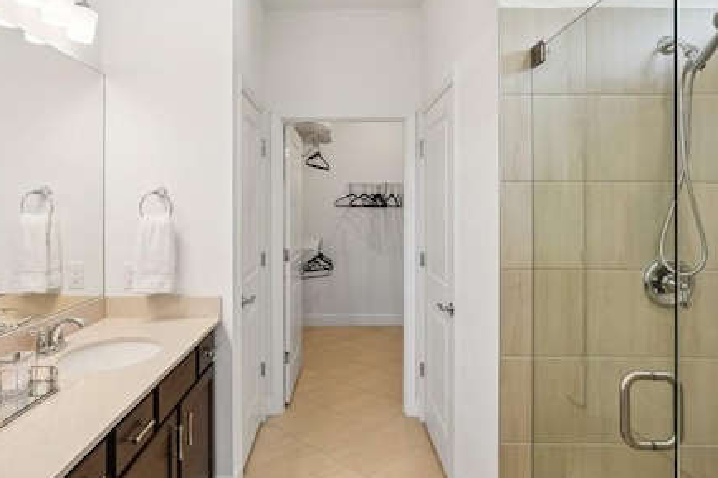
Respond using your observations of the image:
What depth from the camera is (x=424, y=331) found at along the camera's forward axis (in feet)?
9.95

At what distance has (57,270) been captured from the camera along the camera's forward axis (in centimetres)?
185

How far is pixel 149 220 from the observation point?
2.03 meters

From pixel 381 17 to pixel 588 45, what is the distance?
185 centimetres

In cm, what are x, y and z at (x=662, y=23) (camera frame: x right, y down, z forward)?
(85, -61, 130)

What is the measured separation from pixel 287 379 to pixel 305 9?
252 centimetres

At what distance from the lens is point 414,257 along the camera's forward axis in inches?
122

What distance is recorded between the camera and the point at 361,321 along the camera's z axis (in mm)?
5529

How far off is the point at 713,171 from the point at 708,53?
0.31 metres

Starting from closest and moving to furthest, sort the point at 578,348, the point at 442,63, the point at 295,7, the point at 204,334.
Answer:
the point at 578,348, the point at 204,334, the point at 442,63, the point at 295,7

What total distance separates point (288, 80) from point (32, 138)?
5.46ft

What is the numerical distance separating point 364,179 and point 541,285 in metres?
3.92

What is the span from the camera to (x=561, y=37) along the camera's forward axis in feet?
5.12

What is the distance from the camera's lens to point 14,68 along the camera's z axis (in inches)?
62.2

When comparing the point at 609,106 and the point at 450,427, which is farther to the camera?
the point at 450,427

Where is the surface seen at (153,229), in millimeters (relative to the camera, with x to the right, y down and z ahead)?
(-928, -50, 2031)

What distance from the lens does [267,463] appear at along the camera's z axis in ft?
8.46

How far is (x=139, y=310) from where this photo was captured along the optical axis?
217 centimetres

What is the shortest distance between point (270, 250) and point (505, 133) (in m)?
1.82

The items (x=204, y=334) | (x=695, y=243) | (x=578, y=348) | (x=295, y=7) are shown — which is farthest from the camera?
(x=295, y=7)

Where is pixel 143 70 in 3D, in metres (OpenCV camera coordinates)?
(-1.03, -0.81, 2.09)

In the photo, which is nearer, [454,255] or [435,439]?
[454,255]
